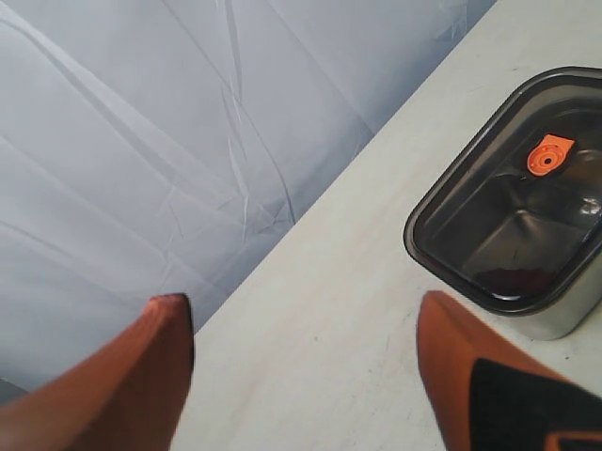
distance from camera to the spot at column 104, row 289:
70.3cm.
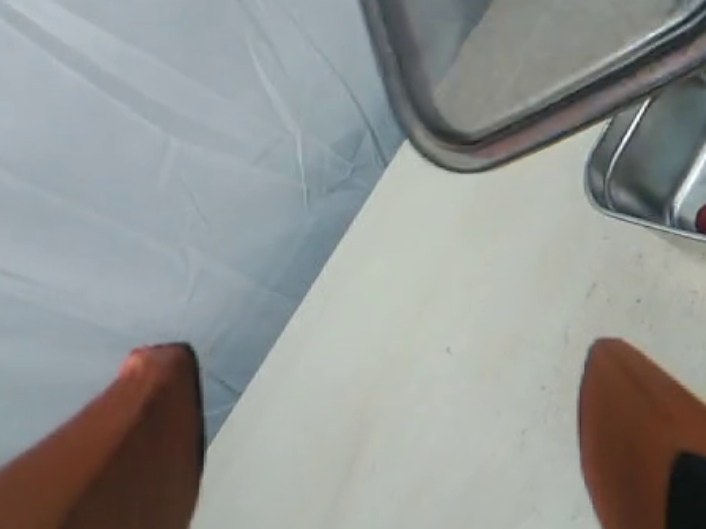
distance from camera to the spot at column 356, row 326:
62.7cm.
